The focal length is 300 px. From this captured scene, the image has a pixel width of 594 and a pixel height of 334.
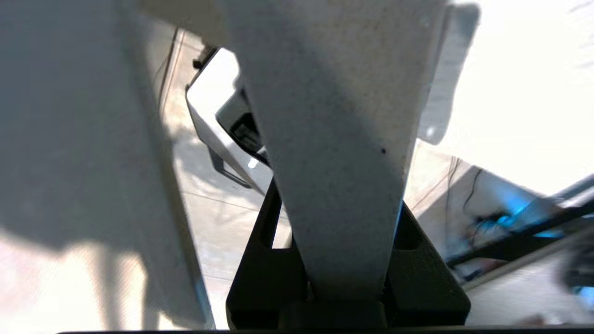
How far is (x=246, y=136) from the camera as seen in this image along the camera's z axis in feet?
3.23
